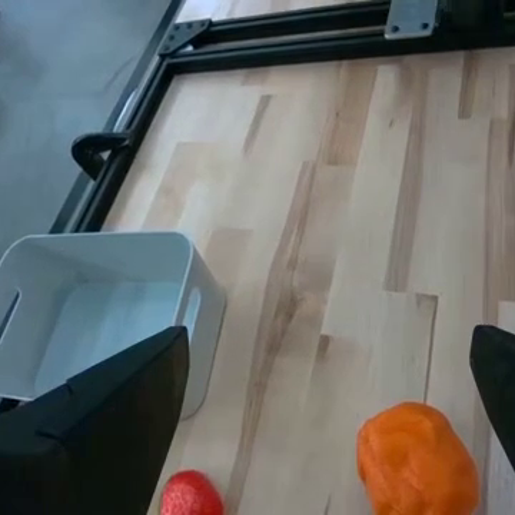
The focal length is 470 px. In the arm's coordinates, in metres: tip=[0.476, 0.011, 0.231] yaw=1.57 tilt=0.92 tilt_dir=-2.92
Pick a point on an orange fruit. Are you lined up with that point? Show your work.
Orange fruit: pixel (415, 458)
Spot straight below the gripper: (401, 455)
Gap right in the picture ≈ 0.007 m
Gap up in the picture ≈ -0.002 m
Picture right, in the arm's axes = (cos(yaw), sin(yaw)) = (cos(1.57), sin(1.57)) = (0.001, 1.000)
Picture up, in the arm's axes = (-sin(yaw), cos(yaw)) = (-1.000, 0.001)
Move = gap right × picture right + gap up × picture up = 0.007 × (0.001, 1.000) + (-0.002) × (-1.000, 0.001) = (0.002, 0.007) m
New position = tip + move = (0.476, 0.011) + (0.002, 0.007) = (0.478, 0.018) m
Distance to move = √(0.002² + 0.007²) = 0.007 m
Lined up (within 0.02 m)? 0.007 < 0.02, so yes
